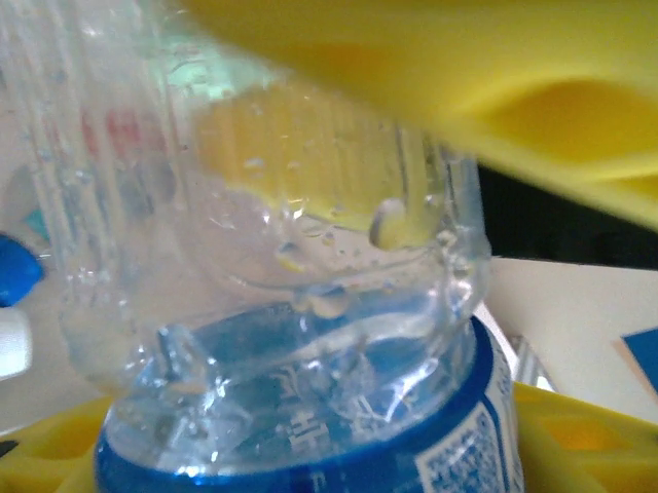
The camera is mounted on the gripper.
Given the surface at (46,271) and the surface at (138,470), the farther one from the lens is the surface at (46,271).
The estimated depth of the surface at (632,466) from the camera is 6 centimetres.
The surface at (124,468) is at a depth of 6 centimetres.
